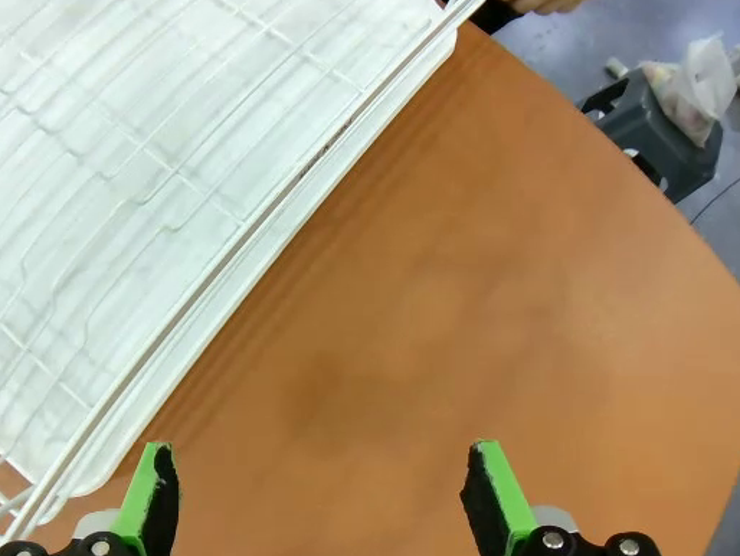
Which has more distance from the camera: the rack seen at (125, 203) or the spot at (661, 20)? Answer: The spot at (661, 20).
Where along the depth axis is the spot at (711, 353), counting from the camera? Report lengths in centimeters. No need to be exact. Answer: ~37 cm.
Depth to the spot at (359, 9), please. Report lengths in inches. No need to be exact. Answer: ~14 in.
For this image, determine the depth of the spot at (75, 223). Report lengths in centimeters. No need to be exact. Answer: ~28 cm.
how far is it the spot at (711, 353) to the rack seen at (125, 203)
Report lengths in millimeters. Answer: ~453 mm.
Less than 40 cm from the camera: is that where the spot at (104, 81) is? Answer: Yes.
